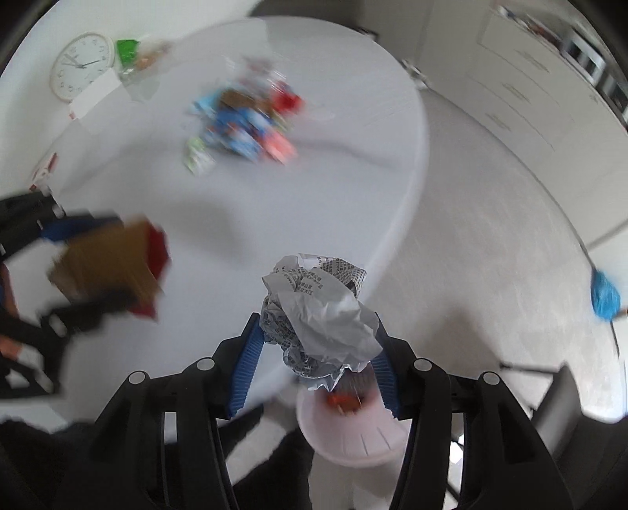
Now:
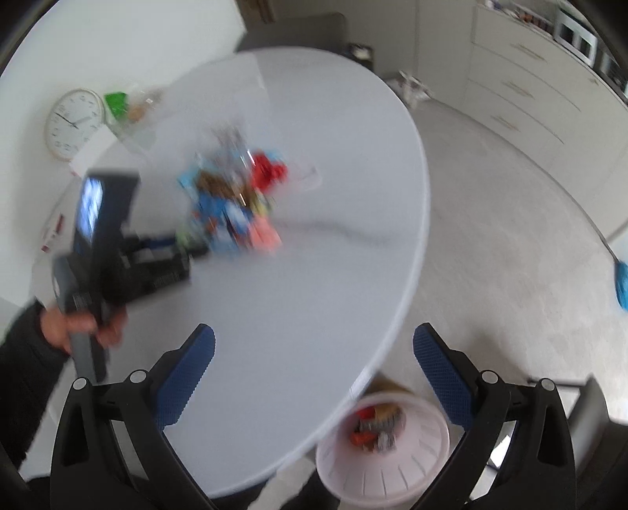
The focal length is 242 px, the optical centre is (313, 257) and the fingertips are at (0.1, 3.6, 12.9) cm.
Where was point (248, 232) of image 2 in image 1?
[268, 138]
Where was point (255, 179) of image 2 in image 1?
[277, 101]
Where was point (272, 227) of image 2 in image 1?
[288, 141]
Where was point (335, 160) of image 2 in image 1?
[345, 103]
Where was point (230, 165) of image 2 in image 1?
[256, 86]
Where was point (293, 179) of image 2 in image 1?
[307, 111]
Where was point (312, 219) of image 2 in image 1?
[324, 141]
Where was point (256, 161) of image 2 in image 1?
[279, 88]
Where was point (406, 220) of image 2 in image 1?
[406, 152]
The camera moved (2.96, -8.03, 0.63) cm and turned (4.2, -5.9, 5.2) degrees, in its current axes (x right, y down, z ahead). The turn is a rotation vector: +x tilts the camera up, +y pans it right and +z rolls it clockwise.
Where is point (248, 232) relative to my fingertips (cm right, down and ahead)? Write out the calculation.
In image 1: (268, 138)
Lens distortion: too large to triangulate
Depth by eye ≈ 24.6 cm
Right of the camera ≈ -6.8 cm
Down from the camera ≈ -2.7 cm
Offset = (right, down, depth) - fingertips = (-6.8, -2.7, 24.6) - (0.1, 3.6, 12.9) = (-6.9, -6.3, 11.7) cm
Between the fingers? no
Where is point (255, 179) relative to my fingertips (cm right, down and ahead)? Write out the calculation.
In image 1: (277, 101)
Lens distortion: too large to triangulate
Depth by eye ≈ 25.6 cm
Right of the camera ≈ -6.6 cm
Down from the camera ≈ -8.8 cm
Offset = (right, down, depth) - fingertips = (-6.6, -8.8, 25.6) - (0.1, 3.6, 12.9) = (-6.7, -12.4, 12.7) cm
Between the fingers? no
